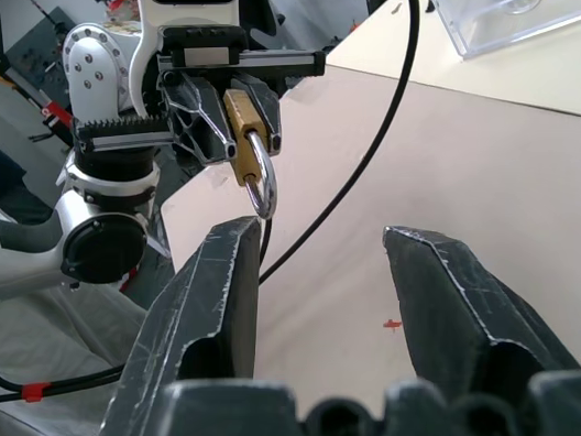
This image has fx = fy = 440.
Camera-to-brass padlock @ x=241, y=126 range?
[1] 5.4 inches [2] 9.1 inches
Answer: [1] 5.4 inches
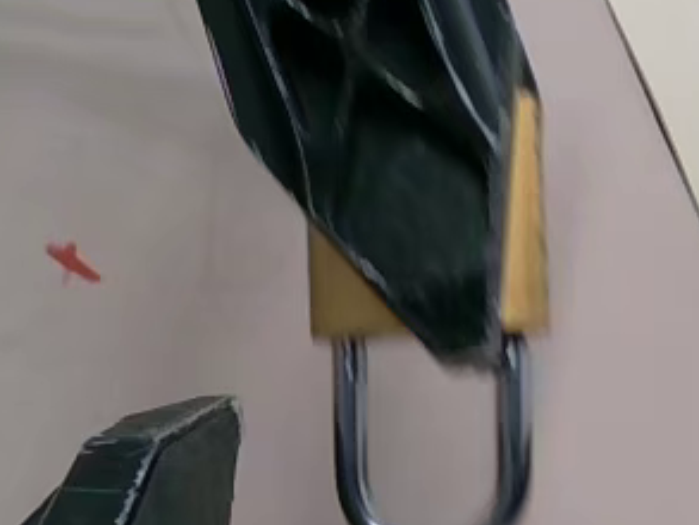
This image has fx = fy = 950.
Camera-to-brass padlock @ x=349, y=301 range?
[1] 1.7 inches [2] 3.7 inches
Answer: [2] 3.7 inches
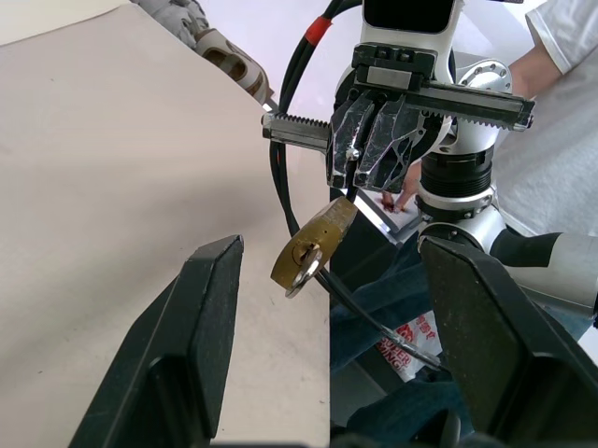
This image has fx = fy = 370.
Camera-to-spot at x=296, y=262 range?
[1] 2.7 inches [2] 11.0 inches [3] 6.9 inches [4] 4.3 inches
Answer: [4] 4.3 inches
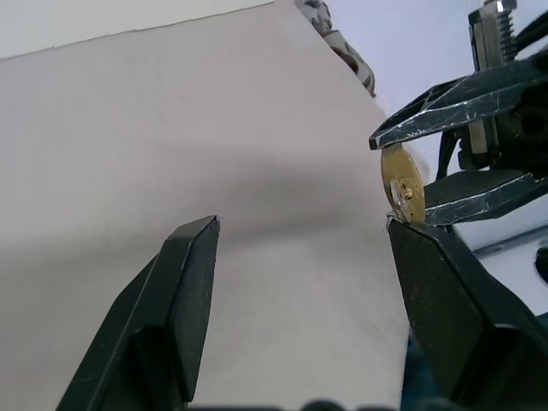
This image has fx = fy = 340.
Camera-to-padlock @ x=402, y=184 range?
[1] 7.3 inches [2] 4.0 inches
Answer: [2] 4.0 inches
